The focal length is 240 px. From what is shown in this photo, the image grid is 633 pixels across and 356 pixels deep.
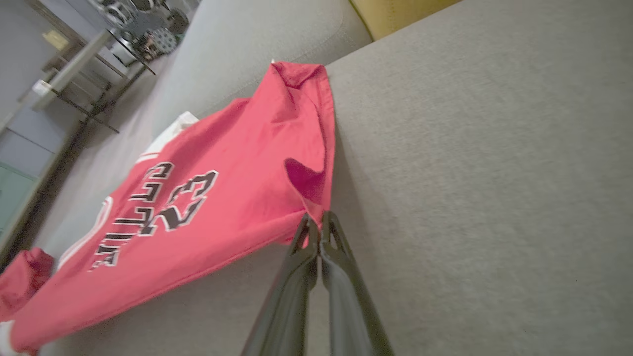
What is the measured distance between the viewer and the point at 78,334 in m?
0.273

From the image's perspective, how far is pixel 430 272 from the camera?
152 mm

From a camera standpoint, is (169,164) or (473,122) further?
(169,164)

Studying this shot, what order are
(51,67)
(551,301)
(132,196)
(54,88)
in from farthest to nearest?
(51,67)
(54,88)
(132,196)
(551,301)

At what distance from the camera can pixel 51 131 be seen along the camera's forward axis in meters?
1.857

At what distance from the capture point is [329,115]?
25.5 centimetres

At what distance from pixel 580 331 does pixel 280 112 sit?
286 millimetres

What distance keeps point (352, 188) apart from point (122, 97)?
2982 mm

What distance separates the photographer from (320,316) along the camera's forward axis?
162mm

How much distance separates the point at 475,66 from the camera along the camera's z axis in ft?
0.698

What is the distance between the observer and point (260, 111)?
30.1cm

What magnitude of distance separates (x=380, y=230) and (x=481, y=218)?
64 millimetres

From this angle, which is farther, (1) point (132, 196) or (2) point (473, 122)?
(1) point (132, 196)

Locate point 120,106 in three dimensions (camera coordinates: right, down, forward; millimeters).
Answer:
(-1785, -832, 2161)

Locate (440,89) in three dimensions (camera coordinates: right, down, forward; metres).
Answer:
(0.110, -0.097, 0.216)

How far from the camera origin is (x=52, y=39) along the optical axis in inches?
81.50

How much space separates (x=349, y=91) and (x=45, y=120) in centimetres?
275.5

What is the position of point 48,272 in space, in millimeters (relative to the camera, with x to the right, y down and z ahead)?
(-450, 125, 386)

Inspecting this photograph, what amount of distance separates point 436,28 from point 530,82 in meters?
0.139

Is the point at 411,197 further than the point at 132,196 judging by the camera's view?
No

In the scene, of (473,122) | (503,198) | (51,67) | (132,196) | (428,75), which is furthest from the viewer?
(51,67)

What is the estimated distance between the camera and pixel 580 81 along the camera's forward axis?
16.7 cm

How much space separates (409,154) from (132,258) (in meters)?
0.280
